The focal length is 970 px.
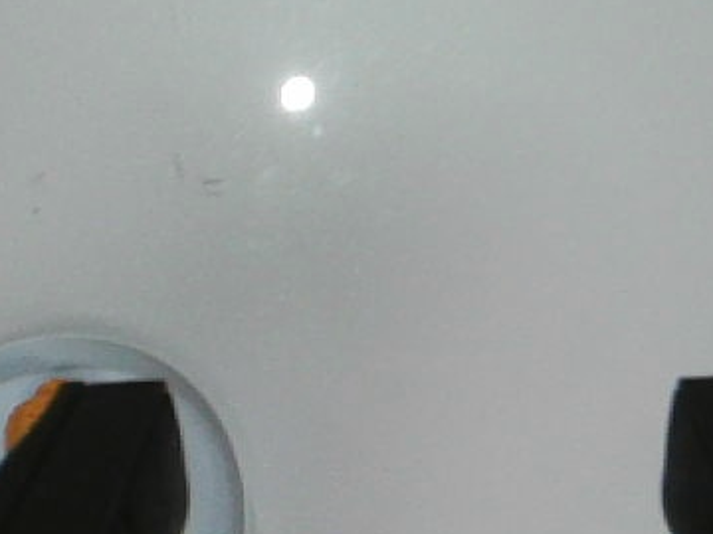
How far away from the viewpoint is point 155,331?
0.505m

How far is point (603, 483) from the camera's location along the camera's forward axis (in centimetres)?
47.7

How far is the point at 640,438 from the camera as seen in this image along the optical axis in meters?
0.483

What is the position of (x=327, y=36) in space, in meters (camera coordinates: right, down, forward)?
(-0.017, -0.133, 0.554)

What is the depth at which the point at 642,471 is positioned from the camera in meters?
0.478

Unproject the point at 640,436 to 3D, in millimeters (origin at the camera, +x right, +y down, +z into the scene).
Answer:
(140, 83, 483)

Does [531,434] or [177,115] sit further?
[177,115]

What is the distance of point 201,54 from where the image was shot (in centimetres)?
55.1

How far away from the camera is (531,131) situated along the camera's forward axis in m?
0.534

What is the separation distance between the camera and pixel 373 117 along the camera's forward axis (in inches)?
21.17

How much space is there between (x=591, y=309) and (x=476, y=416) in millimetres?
82

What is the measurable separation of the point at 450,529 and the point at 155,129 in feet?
0.856

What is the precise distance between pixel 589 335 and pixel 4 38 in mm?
363

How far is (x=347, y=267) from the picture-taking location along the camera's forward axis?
512 mm

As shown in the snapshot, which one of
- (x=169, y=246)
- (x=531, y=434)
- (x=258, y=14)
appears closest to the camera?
(x=531, y=434)

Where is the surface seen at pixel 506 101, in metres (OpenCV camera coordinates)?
(0.084, -0.093, 0.539)

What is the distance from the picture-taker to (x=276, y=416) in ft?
1.608

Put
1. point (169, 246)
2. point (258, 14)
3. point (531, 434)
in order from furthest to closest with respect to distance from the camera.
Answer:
point (258, 14) → point (169, 246) → point (531, 434)

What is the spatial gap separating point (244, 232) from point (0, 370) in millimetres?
137

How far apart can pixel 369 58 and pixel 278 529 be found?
0.257m

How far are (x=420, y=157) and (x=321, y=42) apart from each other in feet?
0.298

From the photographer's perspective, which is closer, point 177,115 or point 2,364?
point 2,364

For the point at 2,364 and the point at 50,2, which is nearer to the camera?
the point at 2,364
